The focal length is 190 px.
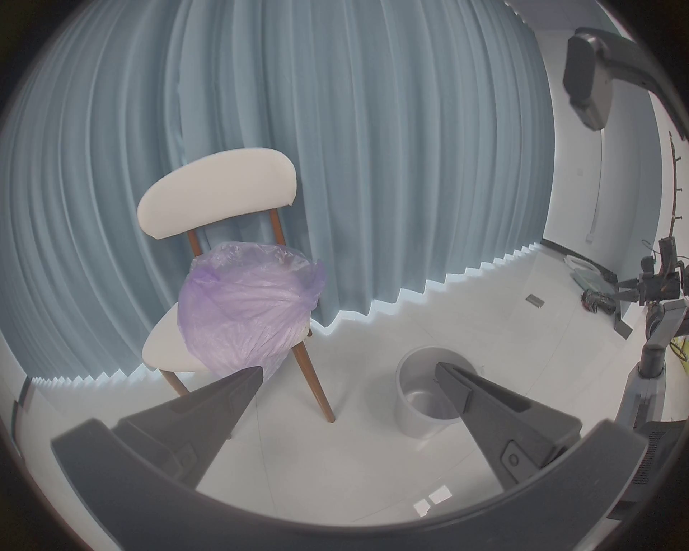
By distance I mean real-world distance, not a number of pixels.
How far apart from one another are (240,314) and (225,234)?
0.412 m

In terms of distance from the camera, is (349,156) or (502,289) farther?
(502,289)

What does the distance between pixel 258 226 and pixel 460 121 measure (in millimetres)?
1036

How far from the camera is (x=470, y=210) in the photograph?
931 mm

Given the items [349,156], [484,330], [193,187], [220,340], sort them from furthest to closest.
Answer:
[484,330] → [349,156] → [193,187] → [220,340]

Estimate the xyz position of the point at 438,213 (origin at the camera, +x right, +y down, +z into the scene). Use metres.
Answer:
(0.503, -0.330, 0.900)

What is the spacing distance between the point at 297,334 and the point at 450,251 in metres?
0.992

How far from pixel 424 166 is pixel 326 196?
465mm

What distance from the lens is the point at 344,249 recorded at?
0.773 meters

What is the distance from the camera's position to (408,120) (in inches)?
25.48

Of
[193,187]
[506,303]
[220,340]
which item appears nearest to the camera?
[220,340]

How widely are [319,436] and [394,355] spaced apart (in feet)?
1.408

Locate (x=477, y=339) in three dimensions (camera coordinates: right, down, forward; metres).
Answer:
(0.617, 0.299, 0.725)

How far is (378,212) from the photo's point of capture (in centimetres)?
76.3

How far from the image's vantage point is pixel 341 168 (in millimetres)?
610

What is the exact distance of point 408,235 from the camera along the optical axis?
89.6cm

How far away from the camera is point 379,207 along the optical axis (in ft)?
2.465

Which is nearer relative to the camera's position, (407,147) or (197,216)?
(197,216)

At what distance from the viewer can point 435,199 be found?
764mm

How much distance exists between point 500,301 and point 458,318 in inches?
13.85

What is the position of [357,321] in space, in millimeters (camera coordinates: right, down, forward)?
(65, 235, 930)

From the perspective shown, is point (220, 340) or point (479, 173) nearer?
point (220, 340)

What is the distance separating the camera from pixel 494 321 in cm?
79.5
